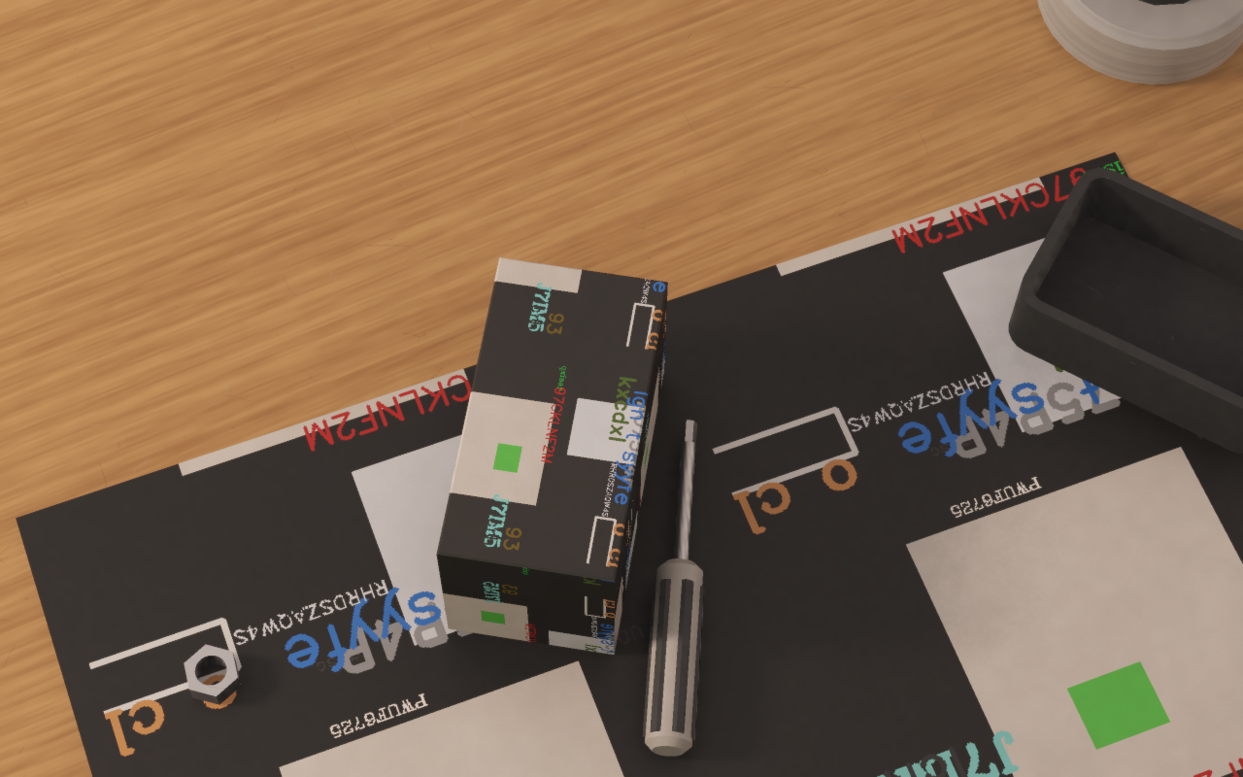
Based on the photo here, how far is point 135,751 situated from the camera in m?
0.981

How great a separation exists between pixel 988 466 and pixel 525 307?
20.6 centimetres

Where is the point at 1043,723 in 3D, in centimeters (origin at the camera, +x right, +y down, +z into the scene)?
(16.5, 13.1, 98.8)

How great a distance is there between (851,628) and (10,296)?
0.381 meters

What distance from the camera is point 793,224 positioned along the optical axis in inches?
42.85

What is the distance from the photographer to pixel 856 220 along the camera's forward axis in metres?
1.089

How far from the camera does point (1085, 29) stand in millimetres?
1102

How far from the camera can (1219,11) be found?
1096 millimetres

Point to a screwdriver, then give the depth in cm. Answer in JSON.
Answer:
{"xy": [676, 628], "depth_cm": 98.4}

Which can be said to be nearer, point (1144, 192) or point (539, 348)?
point (539, 348)

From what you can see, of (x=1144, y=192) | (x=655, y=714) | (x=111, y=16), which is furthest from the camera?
(x=111, y=16)

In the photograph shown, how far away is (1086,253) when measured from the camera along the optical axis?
1078 millimetres

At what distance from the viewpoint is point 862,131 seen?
110.9 centimetres

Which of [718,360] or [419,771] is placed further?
[718,360]

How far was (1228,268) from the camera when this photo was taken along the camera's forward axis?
1.065m

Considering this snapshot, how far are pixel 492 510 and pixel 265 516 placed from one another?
128 millimetres

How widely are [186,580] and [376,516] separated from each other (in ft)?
0.262

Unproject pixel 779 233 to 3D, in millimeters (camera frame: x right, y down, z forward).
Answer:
(68, -67, 1086)
